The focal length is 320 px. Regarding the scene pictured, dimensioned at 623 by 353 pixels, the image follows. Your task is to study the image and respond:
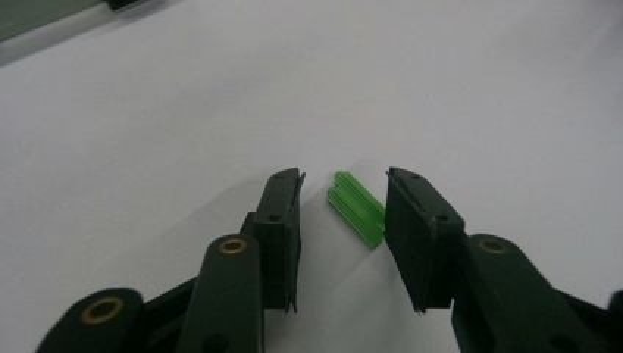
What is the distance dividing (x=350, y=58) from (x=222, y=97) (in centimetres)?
6.4

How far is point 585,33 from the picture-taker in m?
0.186

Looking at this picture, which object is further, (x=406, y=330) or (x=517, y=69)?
(x=517, y=69)

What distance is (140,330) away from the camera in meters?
0.056

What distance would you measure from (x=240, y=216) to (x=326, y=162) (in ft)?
0.130

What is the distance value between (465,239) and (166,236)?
0.090m

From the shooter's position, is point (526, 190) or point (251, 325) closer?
point (251, 325)

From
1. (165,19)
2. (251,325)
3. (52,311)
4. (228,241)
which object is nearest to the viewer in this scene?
(251,325)

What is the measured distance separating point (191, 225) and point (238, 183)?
22 millimetres

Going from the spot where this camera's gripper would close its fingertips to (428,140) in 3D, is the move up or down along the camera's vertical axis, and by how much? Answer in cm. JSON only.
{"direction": "up", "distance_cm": 2.3}

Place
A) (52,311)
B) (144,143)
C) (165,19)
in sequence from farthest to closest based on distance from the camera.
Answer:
(165,19)
(144,143)
(52,311)

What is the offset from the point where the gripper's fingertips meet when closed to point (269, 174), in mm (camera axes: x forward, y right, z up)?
(8, -26, 8)

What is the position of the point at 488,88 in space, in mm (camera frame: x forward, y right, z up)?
(156, 87, 43)

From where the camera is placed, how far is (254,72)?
14.2cm

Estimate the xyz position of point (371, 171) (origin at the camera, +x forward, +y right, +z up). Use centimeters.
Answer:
(12.8, 2.4, 0.2)

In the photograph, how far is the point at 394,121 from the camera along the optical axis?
140 mm

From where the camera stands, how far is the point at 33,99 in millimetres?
122

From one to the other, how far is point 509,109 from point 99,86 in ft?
0.600

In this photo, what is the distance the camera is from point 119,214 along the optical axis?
107 mm

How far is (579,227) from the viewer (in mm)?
130

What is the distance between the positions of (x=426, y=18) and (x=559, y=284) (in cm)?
14.2

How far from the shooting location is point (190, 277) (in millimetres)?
102

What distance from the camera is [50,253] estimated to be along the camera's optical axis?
0.099 m

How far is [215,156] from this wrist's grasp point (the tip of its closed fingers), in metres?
0.049

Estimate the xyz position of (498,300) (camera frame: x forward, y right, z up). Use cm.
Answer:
(5.2, 3.1, -2.0)

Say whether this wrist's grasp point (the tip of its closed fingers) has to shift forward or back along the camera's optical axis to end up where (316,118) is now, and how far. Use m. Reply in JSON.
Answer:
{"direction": "forward", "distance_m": 0.022}
